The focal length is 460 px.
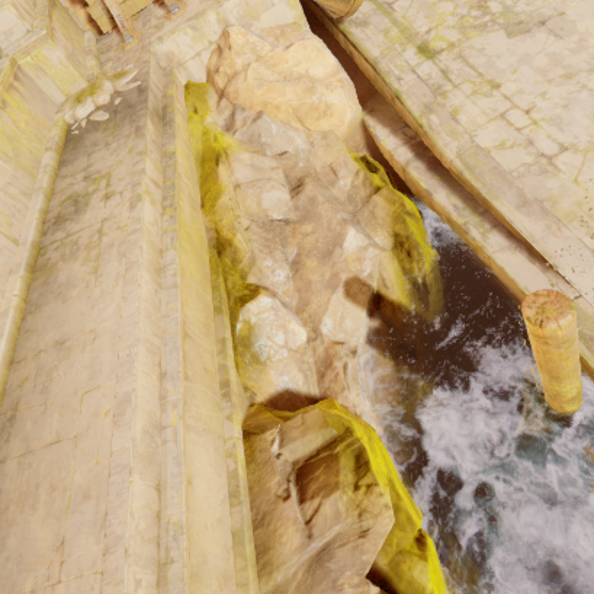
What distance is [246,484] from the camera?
4904 mm

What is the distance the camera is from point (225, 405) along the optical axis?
533cm

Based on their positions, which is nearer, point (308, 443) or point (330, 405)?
point (308, 443)

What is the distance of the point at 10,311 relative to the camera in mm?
5170

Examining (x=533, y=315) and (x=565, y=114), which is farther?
(x=565, y=114)

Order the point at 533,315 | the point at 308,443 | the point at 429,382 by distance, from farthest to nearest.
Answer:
1. the point at 429,382
2. the point at 308,443
3. the point at 533,315

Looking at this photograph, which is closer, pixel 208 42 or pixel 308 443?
pixel 308 443

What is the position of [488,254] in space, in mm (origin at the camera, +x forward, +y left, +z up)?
(6323, -2582, 596)

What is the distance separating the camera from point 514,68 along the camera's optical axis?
7.01 metres

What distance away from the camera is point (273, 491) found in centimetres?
491

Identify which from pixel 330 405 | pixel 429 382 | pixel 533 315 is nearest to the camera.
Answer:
pixel 533 315

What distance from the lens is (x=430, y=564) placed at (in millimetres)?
4838

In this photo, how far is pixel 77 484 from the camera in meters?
3.88

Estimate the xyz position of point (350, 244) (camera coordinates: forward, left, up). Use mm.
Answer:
(6763, -777, 790)

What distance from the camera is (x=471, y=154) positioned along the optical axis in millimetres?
6744

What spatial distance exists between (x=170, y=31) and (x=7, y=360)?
6.41 meters

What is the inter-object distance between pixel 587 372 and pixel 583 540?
1855 mm

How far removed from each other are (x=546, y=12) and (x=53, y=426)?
8.97 meters

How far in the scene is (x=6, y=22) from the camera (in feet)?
22.2

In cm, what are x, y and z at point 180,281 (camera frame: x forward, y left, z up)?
(545, 138, 21)

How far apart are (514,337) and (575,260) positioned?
1.43 m

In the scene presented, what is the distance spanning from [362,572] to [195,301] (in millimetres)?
3281

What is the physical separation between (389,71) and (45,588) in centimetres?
804
